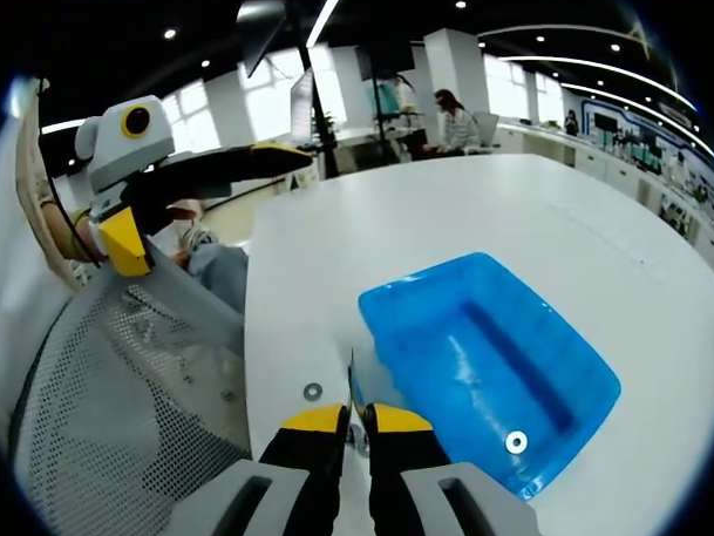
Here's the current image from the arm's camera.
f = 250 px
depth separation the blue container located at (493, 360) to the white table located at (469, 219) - 0.199 m
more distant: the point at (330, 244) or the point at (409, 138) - the point at (409, 138)
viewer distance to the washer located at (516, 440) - 0.108 m
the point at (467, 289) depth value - 0.206 m
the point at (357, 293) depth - 0.262 m
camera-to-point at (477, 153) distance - 1.735 m
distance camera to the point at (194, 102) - 2.702 m
